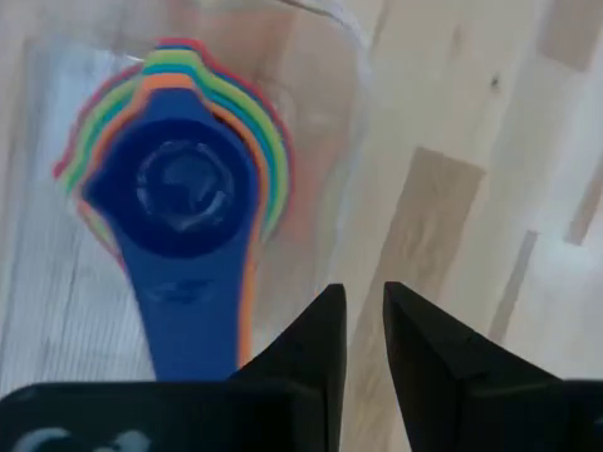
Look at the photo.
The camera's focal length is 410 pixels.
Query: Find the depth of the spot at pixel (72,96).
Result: About 208 mm.
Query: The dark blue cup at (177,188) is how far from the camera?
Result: Close to 154 mm.
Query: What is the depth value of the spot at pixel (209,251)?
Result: It's roughly 152 mm from the lens.
